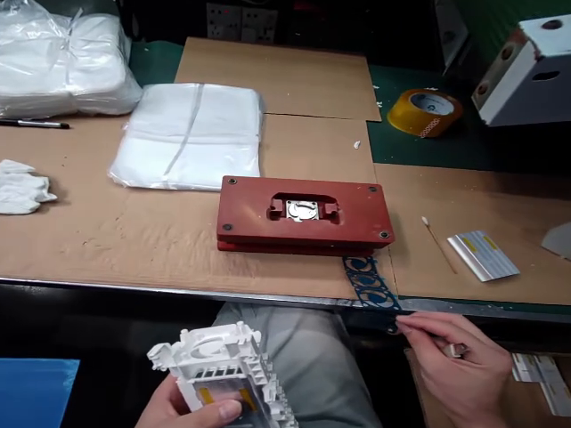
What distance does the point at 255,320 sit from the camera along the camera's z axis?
39.0 cm

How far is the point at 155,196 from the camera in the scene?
1.336 feet

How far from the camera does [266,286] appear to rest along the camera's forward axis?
1.131ft

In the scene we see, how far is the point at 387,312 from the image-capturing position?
30.5 cm

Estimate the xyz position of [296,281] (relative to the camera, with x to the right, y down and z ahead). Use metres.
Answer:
(0.014, 0.116, 0.359)

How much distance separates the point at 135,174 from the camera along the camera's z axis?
409 mm

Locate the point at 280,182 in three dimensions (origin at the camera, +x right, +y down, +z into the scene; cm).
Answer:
(-1.0, -5.2, 38.8)

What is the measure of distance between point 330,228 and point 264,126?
0.316 metres

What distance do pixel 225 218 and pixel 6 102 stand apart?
435 mm

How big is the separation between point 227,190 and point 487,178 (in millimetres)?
461

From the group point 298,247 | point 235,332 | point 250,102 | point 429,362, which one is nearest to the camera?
point 235,332

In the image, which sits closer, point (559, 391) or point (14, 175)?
point (14, 175)

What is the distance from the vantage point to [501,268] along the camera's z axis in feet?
1.367

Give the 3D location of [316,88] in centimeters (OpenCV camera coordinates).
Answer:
(5.3, -31.6, 63.7)

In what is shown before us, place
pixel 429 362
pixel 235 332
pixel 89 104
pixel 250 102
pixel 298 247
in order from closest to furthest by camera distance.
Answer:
1. pixel 235 332
2. pixel 429 362
3. pixel 298 247
4. pixel 89 104
5. pixel 250 102

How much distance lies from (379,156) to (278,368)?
480mm

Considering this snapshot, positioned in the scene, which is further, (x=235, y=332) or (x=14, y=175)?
(x=14, y=175)

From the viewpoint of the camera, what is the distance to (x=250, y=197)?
14.19 inches

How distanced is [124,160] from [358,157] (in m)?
0.378

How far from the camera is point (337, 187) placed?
39.7cm

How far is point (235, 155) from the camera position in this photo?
470 millimetres

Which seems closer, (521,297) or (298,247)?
(298,247)

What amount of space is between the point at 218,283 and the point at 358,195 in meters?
0.233
